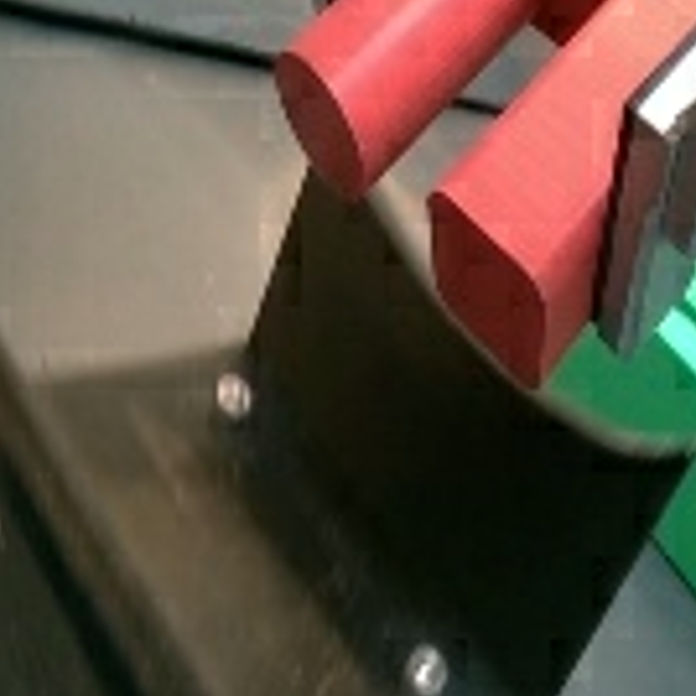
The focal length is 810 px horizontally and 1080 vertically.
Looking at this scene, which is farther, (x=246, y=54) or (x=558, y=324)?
(x=246, y=54)

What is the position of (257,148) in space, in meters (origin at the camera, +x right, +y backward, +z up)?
(-0.040, -0.370, 0.068)

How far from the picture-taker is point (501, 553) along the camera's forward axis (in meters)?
0.201

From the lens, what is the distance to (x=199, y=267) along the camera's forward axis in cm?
28.3

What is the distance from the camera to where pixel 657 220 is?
0.111 m

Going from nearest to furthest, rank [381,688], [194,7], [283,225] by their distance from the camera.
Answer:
[381,688], [283,225], [194,7]

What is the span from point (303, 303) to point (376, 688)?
0.087 meters

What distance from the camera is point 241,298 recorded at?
0.281m

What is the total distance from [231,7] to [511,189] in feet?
1.092

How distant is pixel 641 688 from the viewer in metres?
0.238

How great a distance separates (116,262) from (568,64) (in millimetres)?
173

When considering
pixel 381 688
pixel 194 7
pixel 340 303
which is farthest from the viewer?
pixel 194 7

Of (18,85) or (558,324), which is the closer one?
(558,324)

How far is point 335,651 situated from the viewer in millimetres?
187

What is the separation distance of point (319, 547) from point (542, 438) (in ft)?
0.195

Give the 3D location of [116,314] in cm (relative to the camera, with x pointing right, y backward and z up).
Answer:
(-6.7, -24.6, 0.8)

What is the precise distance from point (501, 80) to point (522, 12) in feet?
1.613

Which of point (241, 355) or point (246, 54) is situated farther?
point (246, 54)

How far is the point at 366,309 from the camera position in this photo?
0.223 meters

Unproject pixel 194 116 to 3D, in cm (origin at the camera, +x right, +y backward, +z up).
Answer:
(-6.6, -36.1, 7.6)

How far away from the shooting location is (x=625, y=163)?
0.359ft

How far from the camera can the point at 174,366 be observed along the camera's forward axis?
229 millimetres

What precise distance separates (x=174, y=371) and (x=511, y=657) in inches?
4.18
